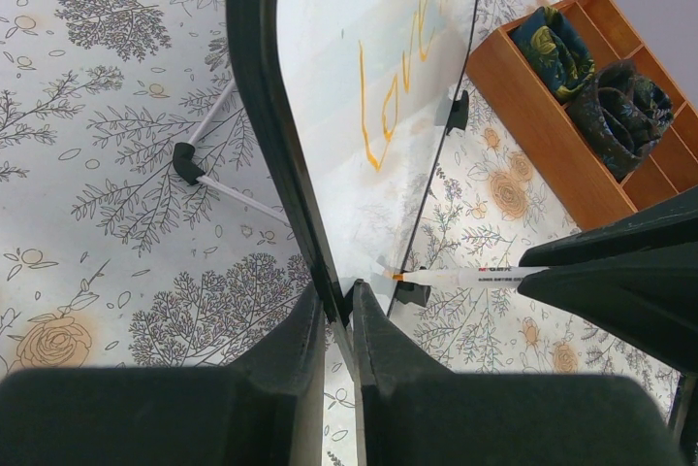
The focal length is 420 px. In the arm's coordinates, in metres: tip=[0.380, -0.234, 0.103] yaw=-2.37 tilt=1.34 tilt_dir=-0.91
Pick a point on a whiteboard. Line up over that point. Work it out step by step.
Whiteboard: pixel (336, 107)
Spot straight below the gripper: (268, 339)
Offset right in the image ~ -0.029 m, after correcting for the viewing angle (in raw pixels, the point is right of the landing spot)
Offset up in the image ~ 0.024 m
Image right, in the arm's axes = (cos(yaw), sin(yaw)) = (cos(-2.37), sin(-2.37)) = (-0.717, -0.697)
Image up, in the arm's axes = (-sin(yaw), cos(yaw)) = (0.697, -0.717)
Move = offset right * image right + offset up * image up = -0.029 * (-0.717, -0.697) + 0.024 * (0.697, -0.717) = (0.038, 0.003) m
Goal = tip + move = (0.380, -0.234) + (0.038, 0.003) = (0.418, -0.231) m
Length of the move = sqrt(0.038**2 + 0.003**2) = 0.038 m
Already lined up (within 0.02 m)? 0.038 >= 0.02, so no
